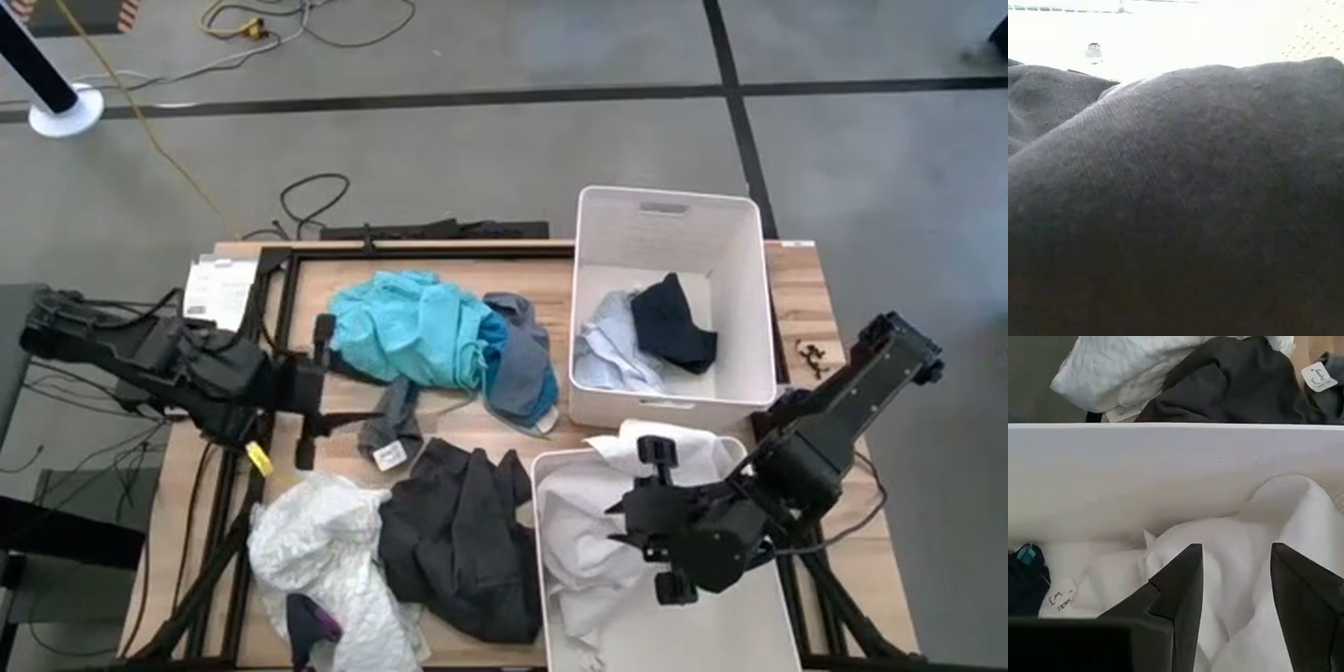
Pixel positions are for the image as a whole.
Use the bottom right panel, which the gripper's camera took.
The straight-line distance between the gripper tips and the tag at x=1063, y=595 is 29.9 centimeters.
